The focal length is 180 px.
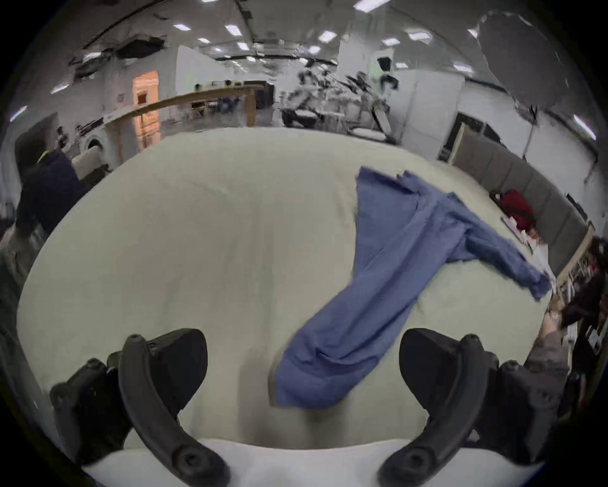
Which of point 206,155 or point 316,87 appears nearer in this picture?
point 206,155

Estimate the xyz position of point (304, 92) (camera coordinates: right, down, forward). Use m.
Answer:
(0.000, -2.905, 2.646)

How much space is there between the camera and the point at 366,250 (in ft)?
0.71

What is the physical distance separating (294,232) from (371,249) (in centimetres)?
10.0

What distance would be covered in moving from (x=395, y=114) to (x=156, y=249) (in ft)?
13.56

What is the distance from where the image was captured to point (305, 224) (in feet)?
0.79

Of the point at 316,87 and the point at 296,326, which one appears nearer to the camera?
the point at 296,326

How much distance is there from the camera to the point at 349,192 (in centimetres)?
32.5

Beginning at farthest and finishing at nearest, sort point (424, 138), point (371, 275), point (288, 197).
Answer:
point (424, 138)
point (288, 197)
point (371, 275)

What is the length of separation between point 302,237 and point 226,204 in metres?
0.14

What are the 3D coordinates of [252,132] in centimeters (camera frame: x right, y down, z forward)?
(-23.1, -50.3, 69.1)

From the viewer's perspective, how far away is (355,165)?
0.45 meters

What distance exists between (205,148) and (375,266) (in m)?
0.60

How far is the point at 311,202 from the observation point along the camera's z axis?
0.927ft

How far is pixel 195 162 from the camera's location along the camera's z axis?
1.285 feet

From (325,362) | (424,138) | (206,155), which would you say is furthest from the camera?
(424,138)

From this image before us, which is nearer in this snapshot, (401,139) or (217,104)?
(401,139)

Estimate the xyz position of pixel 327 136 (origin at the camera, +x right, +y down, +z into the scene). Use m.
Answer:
(0.110, -0.510, 0.754)

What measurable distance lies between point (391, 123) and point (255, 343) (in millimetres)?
4177

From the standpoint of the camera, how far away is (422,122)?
2.13 meters

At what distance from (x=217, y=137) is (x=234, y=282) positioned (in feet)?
2.37

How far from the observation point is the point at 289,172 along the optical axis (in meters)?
0.36

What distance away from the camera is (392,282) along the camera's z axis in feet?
0.58
